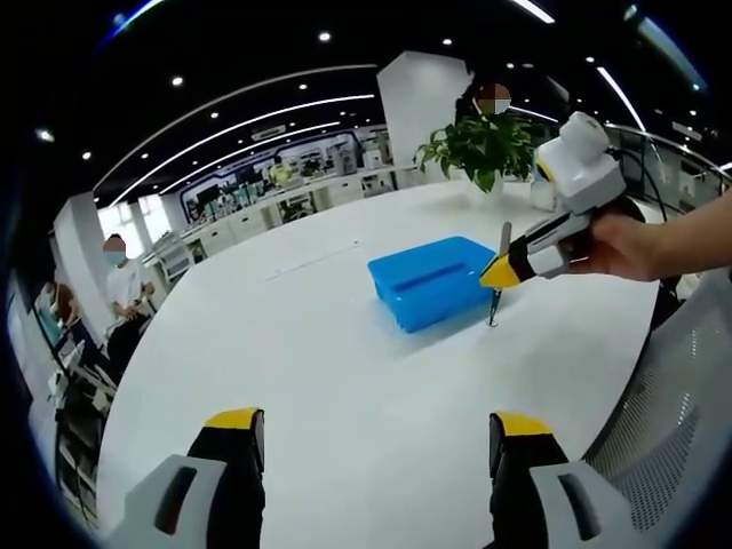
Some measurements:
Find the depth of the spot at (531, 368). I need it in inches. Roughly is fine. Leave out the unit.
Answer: 8
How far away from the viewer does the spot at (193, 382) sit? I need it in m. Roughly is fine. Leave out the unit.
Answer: 0.27
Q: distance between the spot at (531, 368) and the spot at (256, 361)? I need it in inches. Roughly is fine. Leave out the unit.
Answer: 13
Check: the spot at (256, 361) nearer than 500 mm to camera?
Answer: Yes
